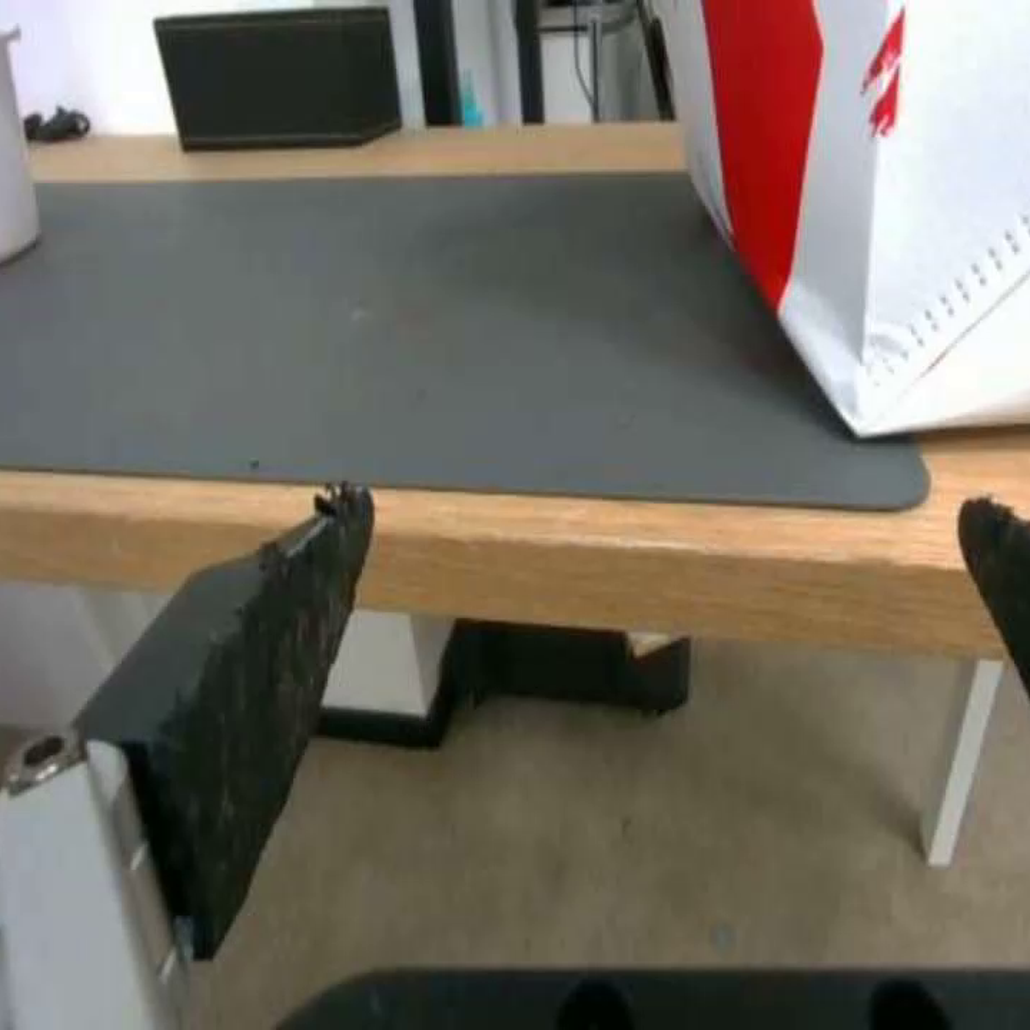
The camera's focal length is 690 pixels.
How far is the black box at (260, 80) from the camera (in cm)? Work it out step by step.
Physical span ≈ 23.1 cm
Opposite edges: (169, 86), (395, 73)
Span in the image = √((395 - 169)² + (86 - 73)²) = 226 px
Distance = focal length × physical span / span in the image = 690 × 23.1 / 226 = 70.5 cm
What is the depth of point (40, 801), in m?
0.067
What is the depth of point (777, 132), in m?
0.223
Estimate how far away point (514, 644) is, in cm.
127.0
